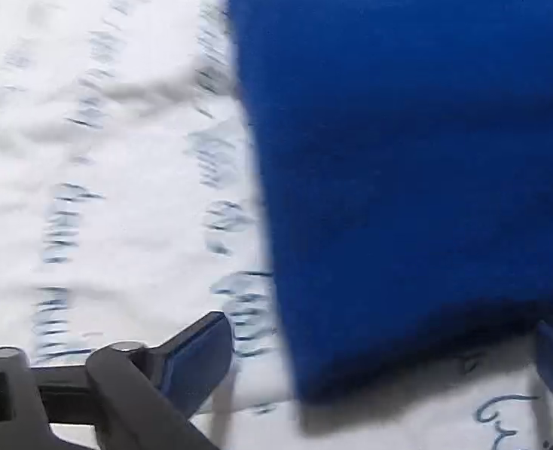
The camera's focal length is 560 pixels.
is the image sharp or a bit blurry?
A bit blurry
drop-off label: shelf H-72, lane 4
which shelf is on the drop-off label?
H-72
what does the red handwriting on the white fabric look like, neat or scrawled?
It's not red, the writing is blue
Given the folded blue cloth located at x=453, y=153 and the surface at x=184, y=158, return the one closer to the camera.
The folded blue cloth located at x=453, y=153
Give an estimate of the distance between the surface at x=62, y=278 and the folded blue cloth located at x=453, y=153.
14.7 cm
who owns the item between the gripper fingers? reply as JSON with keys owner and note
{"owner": null, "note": "can't tell ownership from the photo"}
Estimate how far from the lens the surface at x=343, y=50 is.
22.9 cm
